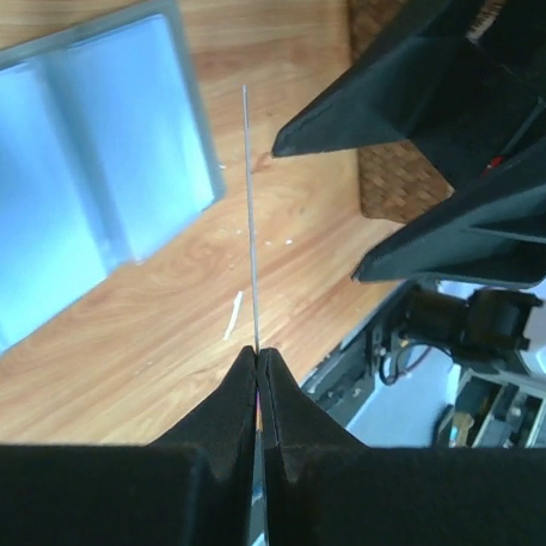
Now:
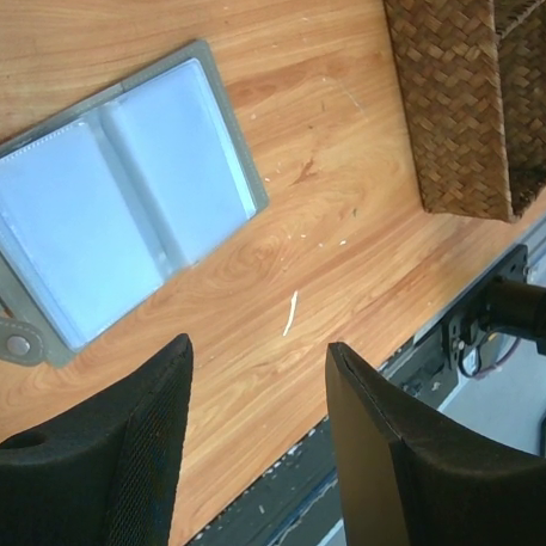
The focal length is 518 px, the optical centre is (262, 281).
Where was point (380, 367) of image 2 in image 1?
[310, 373]
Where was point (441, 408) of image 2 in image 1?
[358, 413]
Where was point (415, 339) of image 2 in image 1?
[342, 346]
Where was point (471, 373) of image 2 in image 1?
[387, 379]
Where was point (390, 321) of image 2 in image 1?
[322, 327]
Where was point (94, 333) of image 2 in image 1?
[21, 336]
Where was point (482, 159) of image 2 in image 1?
[428, 168]
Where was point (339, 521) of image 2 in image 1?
[261, 534]
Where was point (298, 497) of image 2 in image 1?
hidden
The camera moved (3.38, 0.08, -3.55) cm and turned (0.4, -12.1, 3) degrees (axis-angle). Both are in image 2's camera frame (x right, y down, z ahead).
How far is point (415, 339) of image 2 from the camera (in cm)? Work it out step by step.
Same point in image 1: (342, 346)
Lens distortion: small
Without the rotation = (342, 346) rotated by (-0.4, 12.1, -3) degrees = (463, 346)
Shift in x = 463 - 415 = 48 px
Pixels from centre = 463 - 262 = 201 px
Depth = (focal length · move right - pixels from centre · move ahead) / shift = (518 · 3.38 - 201 · (-3.55)) / 48 = (1750.84 - (-713.55)) / 48 = 2464.39 / 48 = 51.3 cm
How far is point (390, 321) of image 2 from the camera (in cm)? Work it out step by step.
Same point in image 1: (322, 327)
Lens distortion: small
Without the rotation = (322, 327) rotated by (-0.4, 12.1, -3) degrees = (440, 327)
Shift in x = 440 - 390 = 50 px
Pixels from centre = 440 - 262 = 178 px
Depth = (focal length · move right - pixels from centre · move ahead) / shift = (518 · 3.38 - 178 · (-3.55)) / 50 = (1750.84 - (-631.9)) / 50 = 2382.74 / 50 = 47.7 cm
